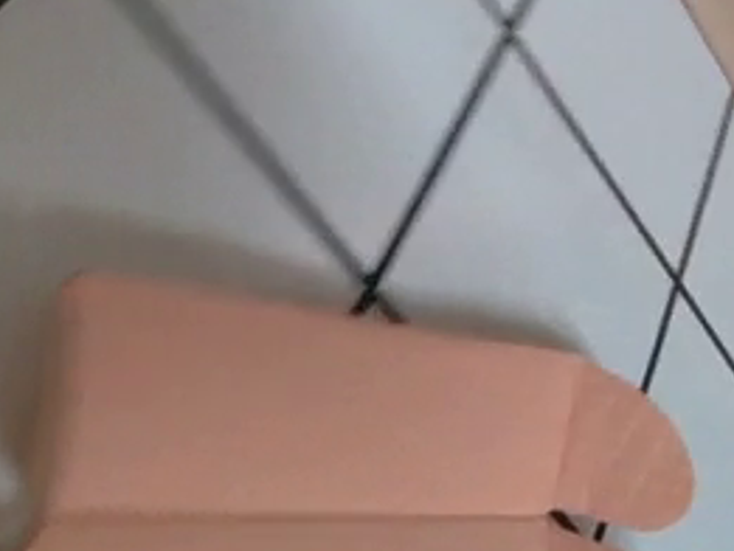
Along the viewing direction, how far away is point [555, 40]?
around 32.6 cm
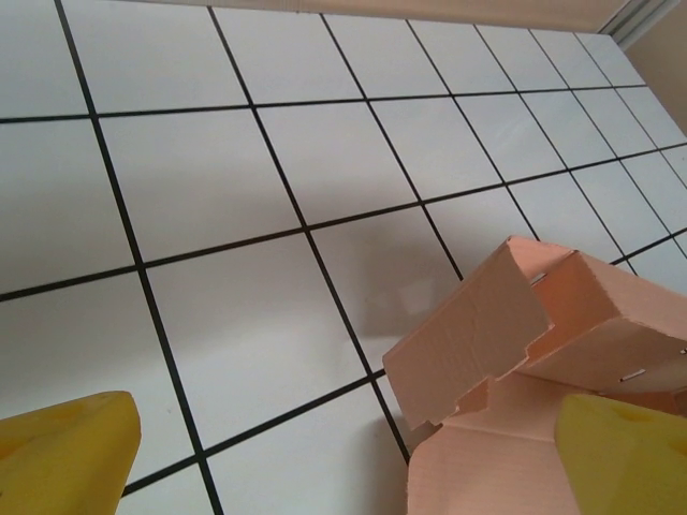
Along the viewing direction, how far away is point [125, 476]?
around 9.0 cm
